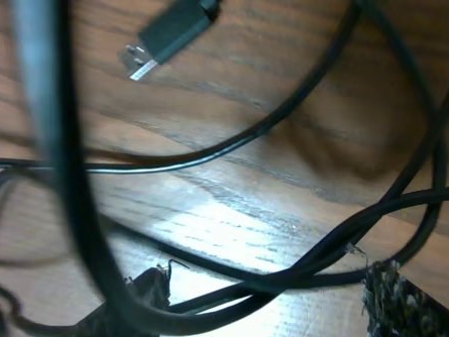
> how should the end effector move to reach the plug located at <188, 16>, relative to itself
left by 26 millimetres, then up by 76 millimetres, then forward by 64 millimetres
